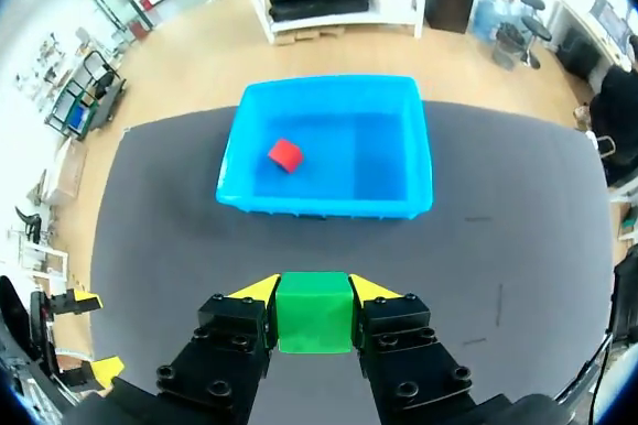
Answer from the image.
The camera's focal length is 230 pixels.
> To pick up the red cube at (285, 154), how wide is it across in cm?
About 4.0cm
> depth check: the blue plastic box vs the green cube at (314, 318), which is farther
The blue plastic box
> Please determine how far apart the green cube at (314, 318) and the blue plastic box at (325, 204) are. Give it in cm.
About 13.7cm
